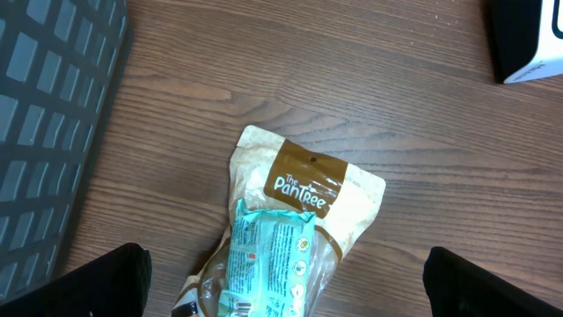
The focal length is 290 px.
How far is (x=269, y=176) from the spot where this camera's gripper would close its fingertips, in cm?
18.2

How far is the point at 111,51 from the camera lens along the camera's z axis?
0.252 m

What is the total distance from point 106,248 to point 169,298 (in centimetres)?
8.2

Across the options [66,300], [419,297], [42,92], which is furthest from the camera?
[419,297]

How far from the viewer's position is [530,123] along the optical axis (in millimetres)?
330

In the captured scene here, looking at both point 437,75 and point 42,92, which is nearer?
point 42,92

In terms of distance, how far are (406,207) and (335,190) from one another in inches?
3.82

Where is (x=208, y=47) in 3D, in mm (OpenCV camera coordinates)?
(-80, -123, 312)

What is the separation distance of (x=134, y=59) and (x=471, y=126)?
38.3cm

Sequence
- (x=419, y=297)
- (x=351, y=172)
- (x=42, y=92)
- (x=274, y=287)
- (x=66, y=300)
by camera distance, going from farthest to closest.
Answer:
1. (x=419, y=297)
2. (x=351, y=172)
3. (x=274, y=287)
4. (x=42, y=92)
5. (x=66, y=300)

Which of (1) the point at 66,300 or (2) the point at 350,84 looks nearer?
(1) the point at 66,300

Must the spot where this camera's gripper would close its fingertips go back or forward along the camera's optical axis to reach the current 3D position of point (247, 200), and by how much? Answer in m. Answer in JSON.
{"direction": "forward", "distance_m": 0.178}

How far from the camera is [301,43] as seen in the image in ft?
1.047

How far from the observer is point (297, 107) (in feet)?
1.030

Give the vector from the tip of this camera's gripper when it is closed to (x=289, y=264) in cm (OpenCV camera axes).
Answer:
(0.7, 5.5, 14.4)

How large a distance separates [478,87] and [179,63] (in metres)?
0.340

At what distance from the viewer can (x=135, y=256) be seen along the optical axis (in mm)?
91

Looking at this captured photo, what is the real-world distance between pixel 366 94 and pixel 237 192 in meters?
0.178

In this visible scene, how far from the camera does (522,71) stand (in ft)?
0.985

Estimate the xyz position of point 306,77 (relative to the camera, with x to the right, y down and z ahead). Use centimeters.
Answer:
(2.7, -9.0, 31.7)

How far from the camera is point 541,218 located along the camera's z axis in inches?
12.73

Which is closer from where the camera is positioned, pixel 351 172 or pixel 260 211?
pixel 260 211

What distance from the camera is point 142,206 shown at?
0.972ft

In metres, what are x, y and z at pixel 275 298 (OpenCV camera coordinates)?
(-0.006, 0.120, 0.246)

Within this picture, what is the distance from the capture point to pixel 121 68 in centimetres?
30.4

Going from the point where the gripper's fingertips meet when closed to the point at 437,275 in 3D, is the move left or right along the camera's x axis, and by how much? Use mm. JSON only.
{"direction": "right", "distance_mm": 49}

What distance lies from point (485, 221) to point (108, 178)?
0.413 meters
